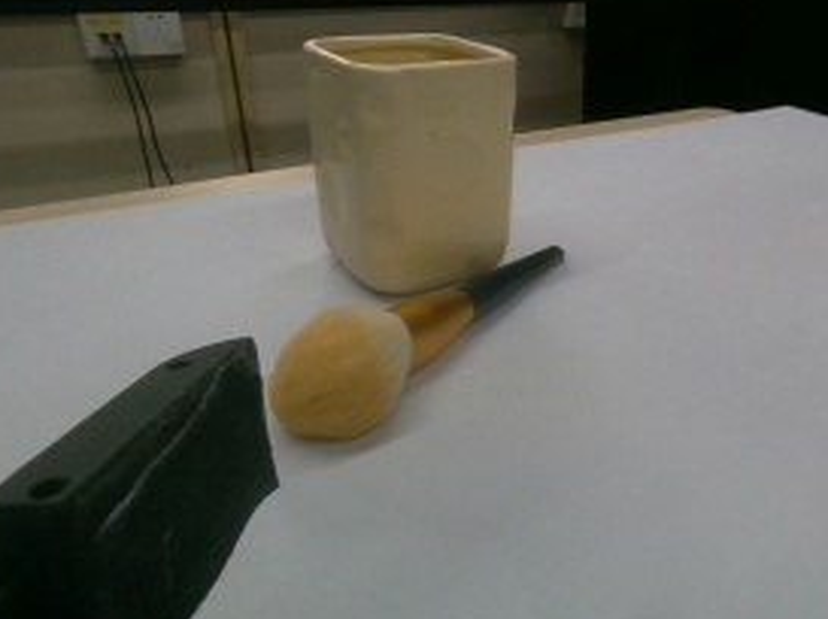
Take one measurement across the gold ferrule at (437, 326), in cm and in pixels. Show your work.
Physical size: about 2.3 cm
Endpoints: (428, 294), (443, 346)
Size in the image = sqrt((443 - 428)^2 + (346 - 294)^2) = 54 px
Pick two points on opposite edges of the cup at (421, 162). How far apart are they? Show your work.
Physical size: about 9.4 cm
Endpoints: (315, 167), (509, 159)
Size in the image = sqrt((509 - 315)^2 + (167 - 159)^2) = 194 px
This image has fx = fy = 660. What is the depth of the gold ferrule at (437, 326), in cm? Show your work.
Distance = focal length * physical size / size in the image = 660 * 2.3 / 54 = 28.1 cm
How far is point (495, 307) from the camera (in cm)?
31.6
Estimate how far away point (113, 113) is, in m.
1.283
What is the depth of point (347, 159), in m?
0.290
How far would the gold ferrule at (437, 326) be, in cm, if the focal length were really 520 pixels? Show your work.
Distance = focal length * physical size / size in the image = 520 * 2.3 / 54 = 22.1 cm
